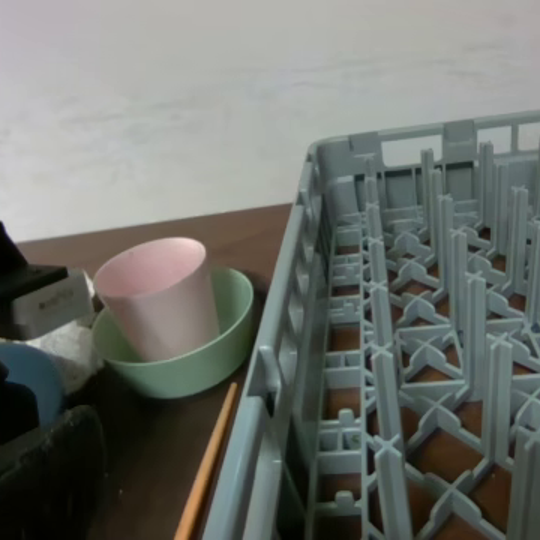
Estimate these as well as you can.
The approach-axis offset between the TCP and the pink cup at (159, 317) is 19.4 centimeters.
The TCP must translate sideways to align with the pink cup at (159, 317), by 11.1 centimeters left.
The mint-green bowl at (180, 372) lies to the gripper's left.
The approach depth from the fingertips to the mint-green bowl at (180, 372) is about 18.6 centimeters.
